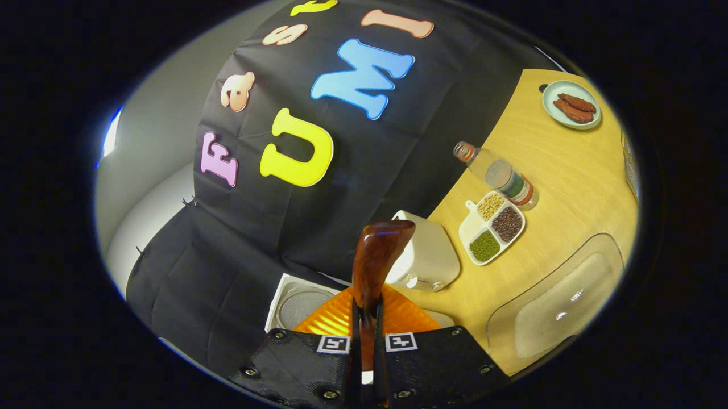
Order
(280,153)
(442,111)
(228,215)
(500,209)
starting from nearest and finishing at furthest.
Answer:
(500,209) → (442,111) → (280,153) → (228,215)

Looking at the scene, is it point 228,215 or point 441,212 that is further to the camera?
point 228,215

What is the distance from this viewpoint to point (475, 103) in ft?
1.551

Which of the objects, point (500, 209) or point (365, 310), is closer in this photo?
point (365, 310)

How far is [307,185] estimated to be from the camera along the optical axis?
28.70 inches

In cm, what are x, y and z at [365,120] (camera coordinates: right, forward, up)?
(0.0, 58.7, 35.1)

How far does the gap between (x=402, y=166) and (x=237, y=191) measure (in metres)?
0.788

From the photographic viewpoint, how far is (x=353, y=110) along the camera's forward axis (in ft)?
1.866

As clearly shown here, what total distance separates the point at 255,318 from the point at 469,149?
4.684 ft

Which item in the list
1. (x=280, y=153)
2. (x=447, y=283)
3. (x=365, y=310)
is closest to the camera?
(x=365, y=310)

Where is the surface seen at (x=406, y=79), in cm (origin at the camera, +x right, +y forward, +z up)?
(14.5, 47.5, 50.5)

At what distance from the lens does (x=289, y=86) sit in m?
0.520

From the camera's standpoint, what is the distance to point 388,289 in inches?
4.67

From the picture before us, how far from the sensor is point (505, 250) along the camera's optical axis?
302mm

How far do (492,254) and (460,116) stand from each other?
21.06 inches

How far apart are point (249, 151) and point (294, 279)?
64.8 centimetres

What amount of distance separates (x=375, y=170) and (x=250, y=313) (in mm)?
1250

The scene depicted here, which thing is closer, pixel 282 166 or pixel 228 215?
pixel 282 166

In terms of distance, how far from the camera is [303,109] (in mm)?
575

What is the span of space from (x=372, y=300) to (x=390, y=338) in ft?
0.129

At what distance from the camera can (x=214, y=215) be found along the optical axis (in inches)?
30.79

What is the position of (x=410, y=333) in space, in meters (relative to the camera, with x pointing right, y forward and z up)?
(0.020, 0.062, -0.065)

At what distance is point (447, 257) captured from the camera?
0.390m
